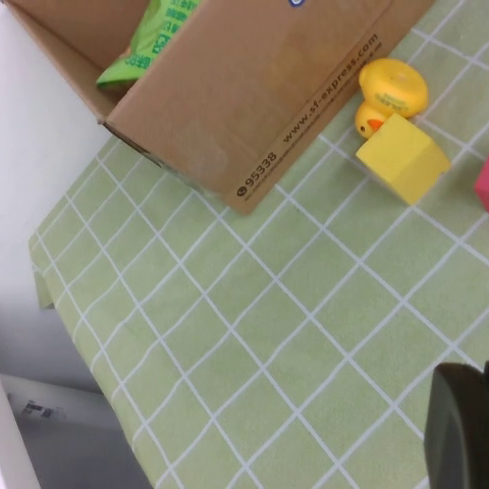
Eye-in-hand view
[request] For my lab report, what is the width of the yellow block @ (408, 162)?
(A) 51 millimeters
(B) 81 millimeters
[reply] (A)
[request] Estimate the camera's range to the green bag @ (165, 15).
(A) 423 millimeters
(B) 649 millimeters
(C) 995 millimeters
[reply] (A)
